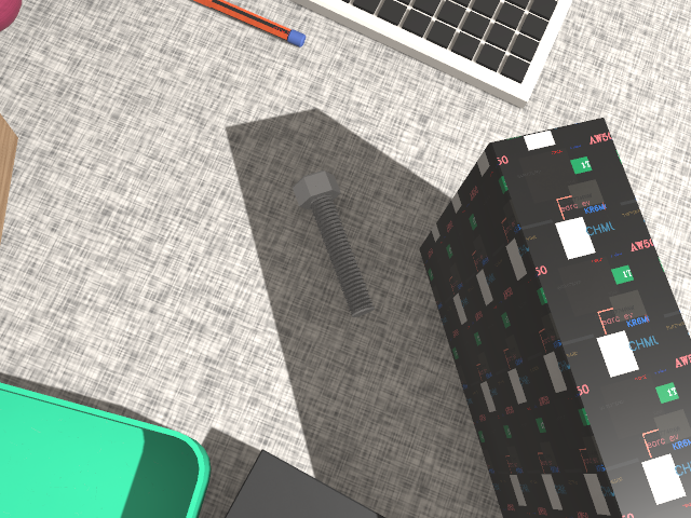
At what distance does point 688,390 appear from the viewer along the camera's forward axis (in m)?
0.32

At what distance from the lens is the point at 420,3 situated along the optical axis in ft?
1.76

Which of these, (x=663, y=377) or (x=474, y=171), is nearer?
(x=663, y=377)

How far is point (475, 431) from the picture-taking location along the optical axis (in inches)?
18.66

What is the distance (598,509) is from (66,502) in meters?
0.29

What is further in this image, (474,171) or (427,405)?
(427,405)

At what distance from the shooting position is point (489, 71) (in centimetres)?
53.0

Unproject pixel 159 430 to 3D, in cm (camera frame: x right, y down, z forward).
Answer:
(-10.0, 9.2, 40.9)

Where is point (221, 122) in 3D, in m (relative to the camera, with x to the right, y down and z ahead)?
(-0.084, -0.092, 0.515)

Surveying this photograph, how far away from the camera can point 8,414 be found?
17.59 inches

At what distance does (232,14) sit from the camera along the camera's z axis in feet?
1.74

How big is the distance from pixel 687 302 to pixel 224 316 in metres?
0.31

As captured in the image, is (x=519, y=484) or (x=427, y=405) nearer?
(x=519, y=484)

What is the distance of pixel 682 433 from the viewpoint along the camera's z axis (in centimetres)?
31.4

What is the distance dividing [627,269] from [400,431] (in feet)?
0.63

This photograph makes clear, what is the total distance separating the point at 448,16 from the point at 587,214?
25.1 cm

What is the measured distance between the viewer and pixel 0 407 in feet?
1.47

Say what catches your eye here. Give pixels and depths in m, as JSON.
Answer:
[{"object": "bolt", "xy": [334, 236], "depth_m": 0.479}]
